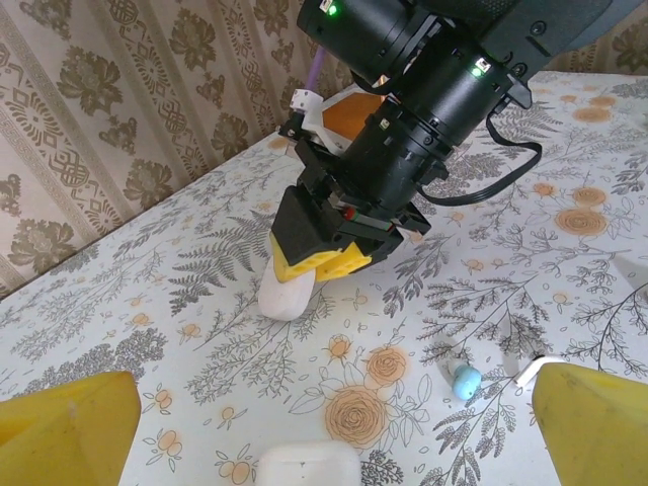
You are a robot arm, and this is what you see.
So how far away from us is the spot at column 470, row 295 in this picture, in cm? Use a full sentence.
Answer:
The spot at column 470, row 295 has a depth from the camera of 30.9 centimeters.
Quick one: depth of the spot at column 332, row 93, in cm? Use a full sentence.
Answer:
The camera sees the spot at column 332, row 93 at a depth of 72.6 centimeters.
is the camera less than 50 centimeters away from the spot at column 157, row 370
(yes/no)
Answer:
Yes
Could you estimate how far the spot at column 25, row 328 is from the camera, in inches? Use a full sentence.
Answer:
The range from the camera to the spot at column 25, row 328 is 15.1 inches.
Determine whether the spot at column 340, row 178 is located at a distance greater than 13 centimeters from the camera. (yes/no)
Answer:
Yes
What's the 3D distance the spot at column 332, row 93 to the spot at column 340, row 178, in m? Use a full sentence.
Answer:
The vector from the spot at column 332, row 93 to the spot at column 340, row 178 has a length of 0.531 meters.
